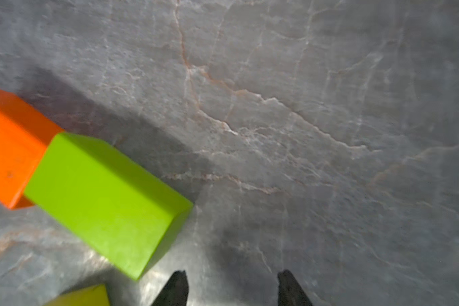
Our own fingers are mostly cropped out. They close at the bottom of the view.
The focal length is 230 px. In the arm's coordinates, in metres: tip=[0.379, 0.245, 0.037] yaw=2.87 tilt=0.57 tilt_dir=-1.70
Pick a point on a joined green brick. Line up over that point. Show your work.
Joined green brick: pixel (107, 198)
Where the gripper would land: (232, 269)
Gap right in the picture ≈ -0.046 m
Gap up in the picture ≈ 0.034 m
Picture right, in the arm's axes = (cos(yaw), sin(yaw)) = (cos(2.87), sin(2.87)) = (-0.963, 0.268)
Picture up, in the arm's axes = (-sin(yaw), cos(yaw)) = (-0.268, -0.963)
Move = gap right * picture right + gap up * picture up = -0.046 * (-0.963, 0.268) + 0.034 * (-0.268, -0.963) = (0.035, -0.045) m
Goal = tip + move = (0.379, 0.245) + (0.035, -0.045) = (0.414, 0.200) m
Length of the move = sqrt(0.035^2 + (-0.045)^2) = 0.057 m
Already lined up (within 0.02 m)? 0.057 >= 0.02, so no
